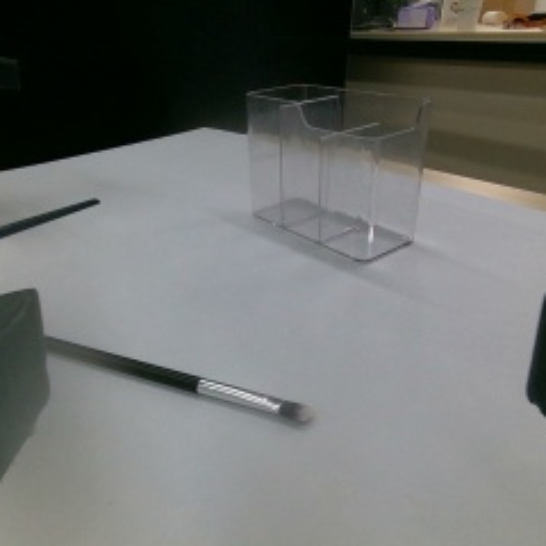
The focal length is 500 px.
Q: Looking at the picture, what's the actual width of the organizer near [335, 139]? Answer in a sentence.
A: The organizer near [335, 139] is roughly 13.1 centimeters across.
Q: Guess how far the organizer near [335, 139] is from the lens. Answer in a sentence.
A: The image puts the organizer near [335, 139] at a depth of 31.4 centimeters.
